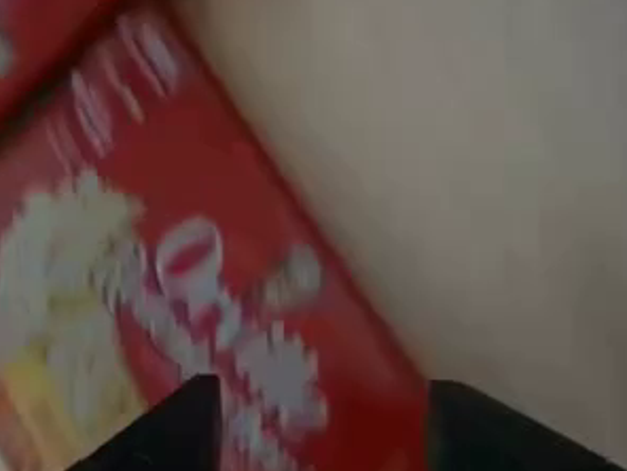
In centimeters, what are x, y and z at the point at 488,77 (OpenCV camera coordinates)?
(3.6, -3.3, 14.9)

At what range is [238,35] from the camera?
0.172 m

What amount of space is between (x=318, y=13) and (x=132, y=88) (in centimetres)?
4.8

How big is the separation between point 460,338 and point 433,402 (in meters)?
0.046

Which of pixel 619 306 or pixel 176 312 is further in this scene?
pixel 176 312

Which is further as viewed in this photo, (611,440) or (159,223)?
(159,223)

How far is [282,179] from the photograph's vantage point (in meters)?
0.159

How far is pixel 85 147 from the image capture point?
0.170m

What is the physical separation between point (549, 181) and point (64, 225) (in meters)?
0.114

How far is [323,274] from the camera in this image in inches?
5.76

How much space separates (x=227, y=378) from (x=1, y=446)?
0.074 m

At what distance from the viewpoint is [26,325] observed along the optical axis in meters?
0.173

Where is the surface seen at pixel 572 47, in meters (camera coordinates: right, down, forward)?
(0.052, -0.037, 0.144)

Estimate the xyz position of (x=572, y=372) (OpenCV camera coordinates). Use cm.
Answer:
(5.0, 2.7, 13.5)

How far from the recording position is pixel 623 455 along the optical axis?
0.130 meters

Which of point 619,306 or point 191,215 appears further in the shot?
point 191,215

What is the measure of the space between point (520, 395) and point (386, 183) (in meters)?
0.053

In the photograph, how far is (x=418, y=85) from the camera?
0.154 metres

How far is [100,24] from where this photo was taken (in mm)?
174

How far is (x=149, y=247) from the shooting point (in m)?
0.160

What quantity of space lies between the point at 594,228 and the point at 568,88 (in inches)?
1.13
